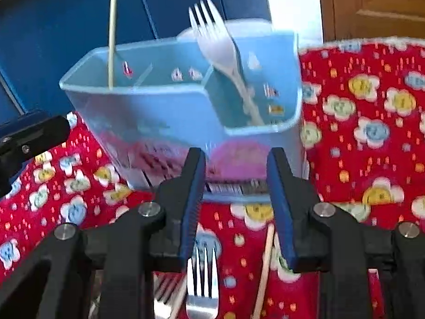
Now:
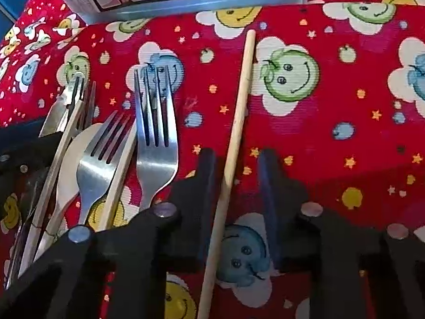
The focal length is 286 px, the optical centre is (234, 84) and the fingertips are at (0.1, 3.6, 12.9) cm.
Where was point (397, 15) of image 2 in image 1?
[371, 214]
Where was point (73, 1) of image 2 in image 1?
[126, 172]
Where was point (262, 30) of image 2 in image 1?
[279, 226]
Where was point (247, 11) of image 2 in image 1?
[268, 209]
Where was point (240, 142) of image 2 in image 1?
[263, 299]
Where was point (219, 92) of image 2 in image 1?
[248, 265]
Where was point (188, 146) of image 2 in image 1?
[225, 297]
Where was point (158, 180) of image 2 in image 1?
[203, 318]
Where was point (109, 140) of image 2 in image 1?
[166, 289]
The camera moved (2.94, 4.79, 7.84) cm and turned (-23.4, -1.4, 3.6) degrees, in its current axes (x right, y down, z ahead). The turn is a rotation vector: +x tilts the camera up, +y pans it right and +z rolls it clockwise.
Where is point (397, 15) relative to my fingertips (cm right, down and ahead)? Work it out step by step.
Match in image 1: (371, 214)
Lens distortion: too large to triangulate
Depth by eye ≈ 12.6 cm
Right of the camera ≈ 8.3 cm
Down from the camera ≈ -3.5 cm
From the fingertips = (right, down, depth) - fingertips = (8.3, -3.5, 12.6) - (0.1, 3.6, 12.9) = (8.2, -7.1, -0.3) cm
Between the fingers? no
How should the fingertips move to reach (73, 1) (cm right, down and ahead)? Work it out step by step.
Match in image 1: (126, 172)
Lens distortion: too large to triangulate
Depth by eye ≈ 18.8 cm
Right of the camera ≈ -12.4 cm
Down from the camera ≈ -6.4 cm
From the fingertips = (right, down, depth) - fingertips = (-12.4, -6.4, 18.8) - (0.1, 3.6, 12.9) = (-12.5, -10.0, 5.9) cm
Between the fingers? no
